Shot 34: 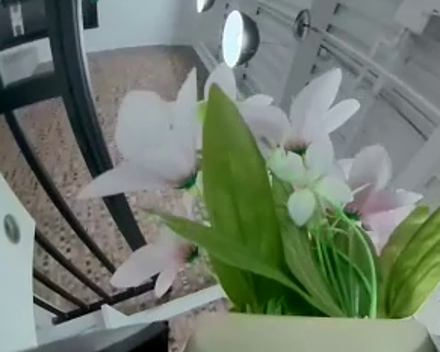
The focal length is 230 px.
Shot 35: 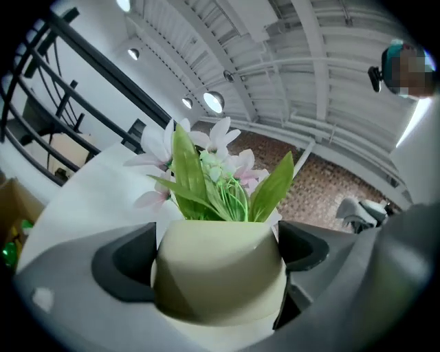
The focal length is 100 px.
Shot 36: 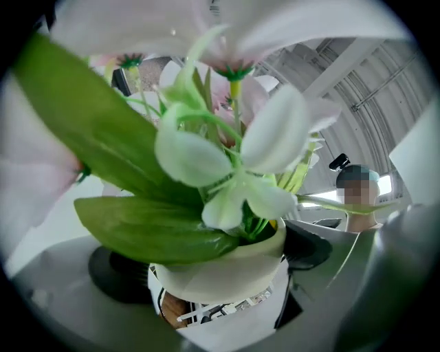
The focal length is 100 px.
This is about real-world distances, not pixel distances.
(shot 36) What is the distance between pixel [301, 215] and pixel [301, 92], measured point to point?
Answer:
About 2.27 m.
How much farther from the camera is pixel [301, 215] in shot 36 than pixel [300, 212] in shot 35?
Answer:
0.46 m.
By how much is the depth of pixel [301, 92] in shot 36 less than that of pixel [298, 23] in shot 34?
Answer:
0.77 m.
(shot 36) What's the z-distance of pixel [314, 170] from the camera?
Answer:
About 1.43 m.
